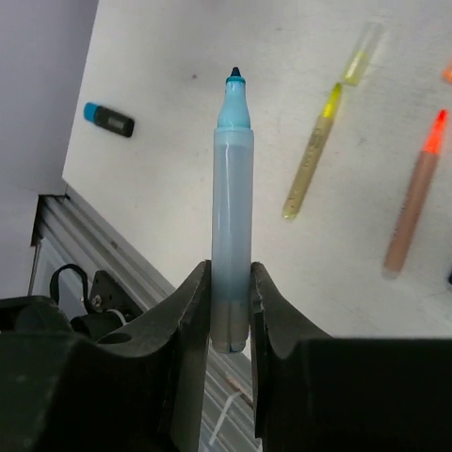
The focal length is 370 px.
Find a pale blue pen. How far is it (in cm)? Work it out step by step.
Location: (234, 136)
Opposite edges: (213, 209), (252, 210)
Size in the image = sqrt((252 - 213)**2 + (210 - 209)**2) = 39 px
Real size ~ 1.4 cm
Depth = focal length * real size / size in the image = 370 * 1.4 / 39 = 13.3 cm
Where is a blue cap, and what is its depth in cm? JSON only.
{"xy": [91, 107], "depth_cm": 48.4}
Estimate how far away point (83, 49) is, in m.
0.56
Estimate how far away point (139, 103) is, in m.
0.44
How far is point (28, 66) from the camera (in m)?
0.52
